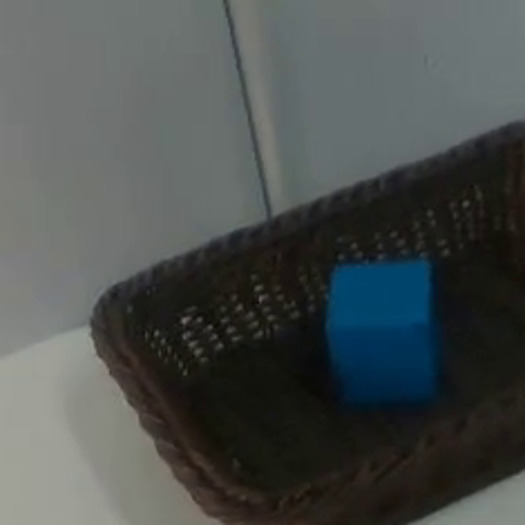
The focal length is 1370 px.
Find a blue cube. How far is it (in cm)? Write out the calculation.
Pixel: (380, 322)
Opposite edges: (383, 262), (383, 403)
Apparent span = 403 - 262 = 141 px
Physical span: about 6.8 cm
Depth = focal length * physical span / apparent span = 1370 * 6.8 / 141 = 66.1 cm
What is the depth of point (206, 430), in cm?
67.7
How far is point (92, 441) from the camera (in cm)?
70.4
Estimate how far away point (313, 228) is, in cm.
70.3
